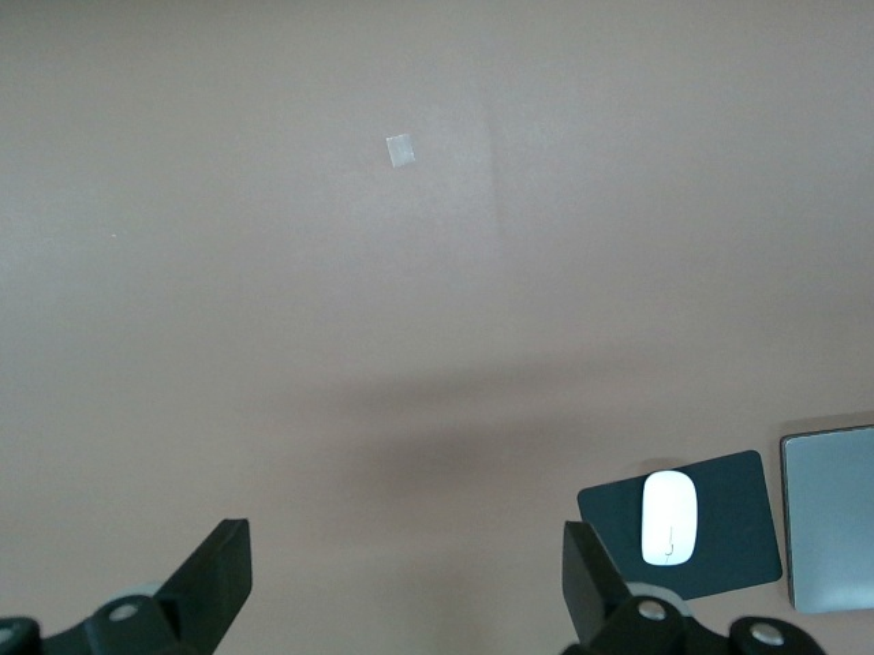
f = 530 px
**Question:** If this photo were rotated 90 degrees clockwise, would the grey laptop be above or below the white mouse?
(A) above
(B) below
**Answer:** B

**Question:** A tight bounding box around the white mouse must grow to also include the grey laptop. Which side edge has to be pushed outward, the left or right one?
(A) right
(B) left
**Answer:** A

